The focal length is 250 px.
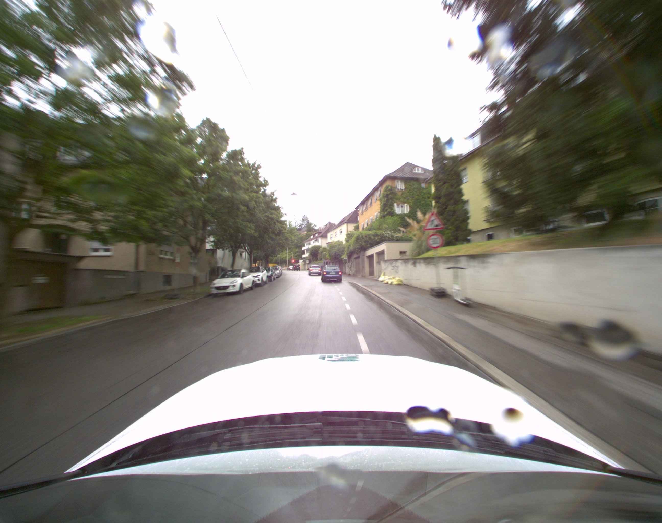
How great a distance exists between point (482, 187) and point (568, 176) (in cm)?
184

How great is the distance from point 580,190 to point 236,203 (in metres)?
14.1

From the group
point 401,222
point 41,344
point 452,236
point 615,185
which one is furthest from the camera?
point 401,222

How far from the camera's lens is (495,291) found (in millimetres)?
6782

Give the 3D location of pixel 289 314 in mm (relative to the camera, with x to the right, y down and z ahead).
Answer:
(-1367, 1602, 7394)

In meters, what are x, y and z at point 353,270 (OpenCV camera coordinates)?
(2.32, 1.39, 32.29)

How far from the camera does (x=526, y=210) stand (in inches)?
239

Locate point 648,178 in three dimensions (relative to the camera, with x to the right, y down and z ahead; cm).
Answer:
(465, -119, 367)

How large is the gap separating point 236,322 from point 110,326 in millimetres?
4432

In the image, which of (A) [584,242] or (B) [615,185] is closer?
(B) [615,185]

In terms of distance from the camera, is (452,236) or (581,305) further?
(452,236)

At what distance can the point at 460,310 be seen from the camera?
668 centimetres

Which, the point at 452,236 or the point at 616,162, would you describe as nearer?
the point at 616,162

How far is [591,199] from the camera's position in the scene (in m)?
4.43

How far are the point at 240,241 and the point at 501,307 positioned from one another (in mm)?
22687

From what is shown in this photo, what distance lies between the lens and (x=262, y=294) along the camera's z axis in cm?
1289

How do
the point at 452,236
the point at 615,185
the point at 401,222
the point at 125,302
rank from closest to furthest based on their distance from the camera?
1. the point at 615,185
2. the point at 125,302
3. the point at 452,236
4. the point at 401,222

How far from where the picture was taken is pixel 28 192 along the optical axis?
6151mm

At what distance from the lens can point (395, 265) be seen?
646 inches

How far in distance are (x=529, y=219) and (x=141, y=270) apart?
759 inches

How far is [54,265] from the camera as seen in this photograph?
1121cm

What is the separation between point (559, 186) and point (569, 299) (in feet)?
7.07

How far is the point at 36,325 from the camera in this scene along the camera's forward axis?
7316 mm
